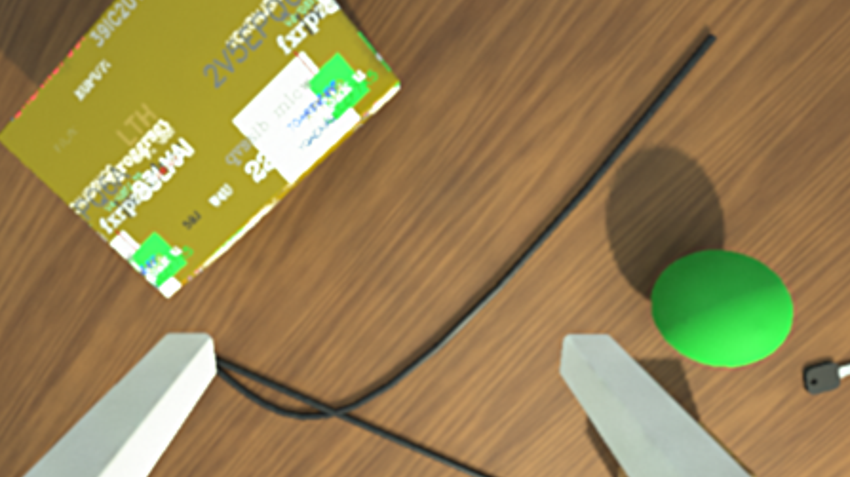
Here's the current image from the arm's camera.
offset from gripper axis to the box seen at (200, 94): left 3 inches, up 3 inches
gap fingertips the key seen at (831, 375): 11 inches
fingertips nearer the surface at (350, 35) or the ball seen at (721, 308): the surface at (350, 35)
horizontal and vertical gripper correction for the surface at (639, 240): right 5 inches, up 0 inches
